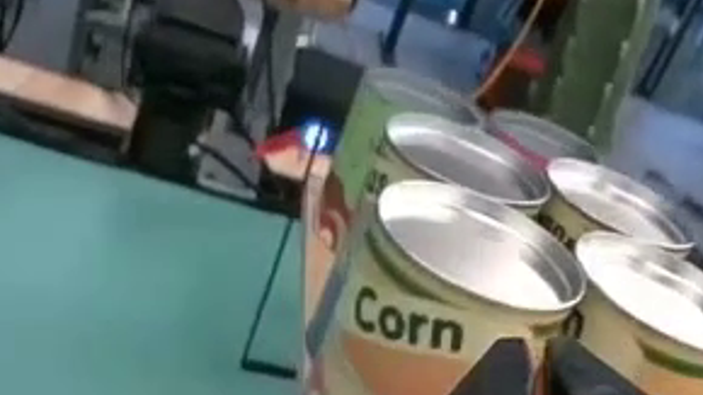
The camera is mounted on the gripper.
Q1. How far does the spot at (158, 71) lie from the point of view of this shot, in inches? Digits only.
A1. 25.7

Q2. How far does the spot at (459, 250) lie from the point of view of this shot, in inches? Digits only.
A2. 9.4

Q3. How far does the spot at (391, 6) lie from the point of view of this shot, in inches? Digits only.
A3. 172.6

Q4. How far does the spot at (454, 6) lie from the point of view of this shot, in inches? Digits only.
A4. 169.3

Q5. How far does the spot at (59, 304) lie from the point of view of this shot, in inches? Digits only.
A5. 21.0

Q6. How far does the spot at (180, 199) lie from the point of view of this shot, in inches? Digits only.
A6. 27.7

